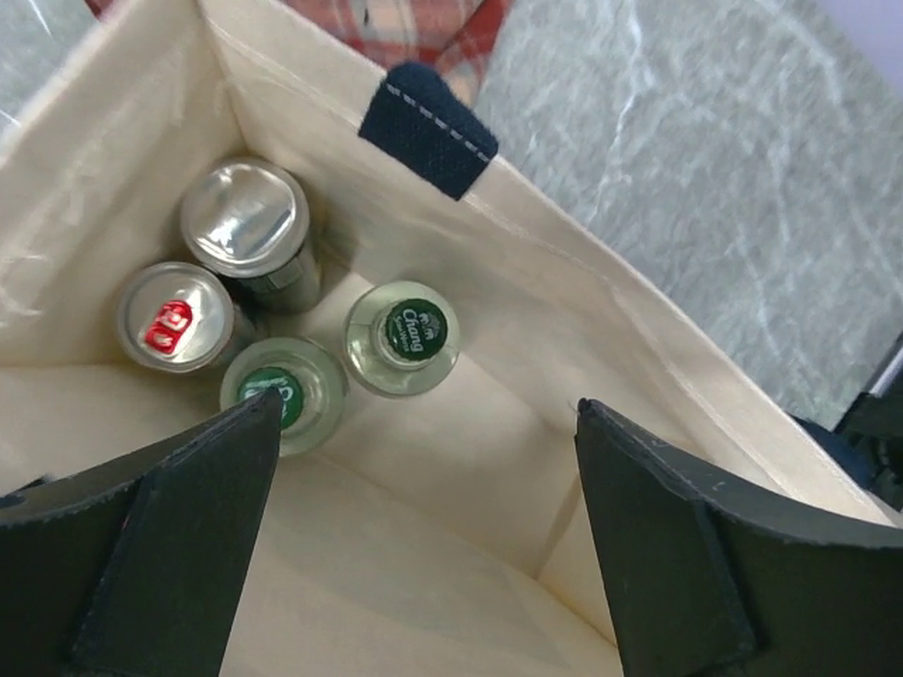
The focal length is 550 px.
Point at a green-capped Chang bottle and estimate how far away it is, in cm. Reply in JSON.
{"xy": [402, 330], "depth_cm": 23.8}
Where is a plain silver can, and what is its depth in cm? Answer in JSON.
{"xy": [246, 212], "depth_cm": 24.5}
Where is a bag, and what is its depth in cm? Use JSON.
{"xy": [425, 543], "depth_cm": 34.9}
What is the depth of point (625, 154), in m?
0.451
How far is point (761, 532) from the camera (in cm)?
6.2
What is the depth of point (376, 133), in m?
0.169
